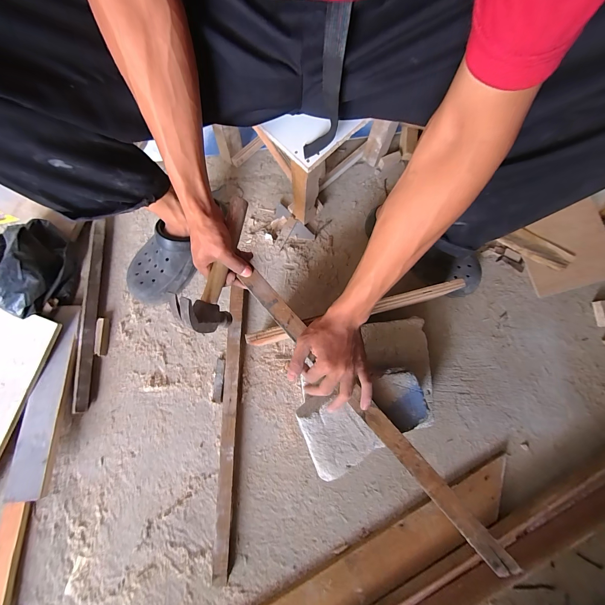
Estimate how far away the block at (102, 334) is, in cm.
57.8
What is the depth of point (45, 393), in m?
0.524
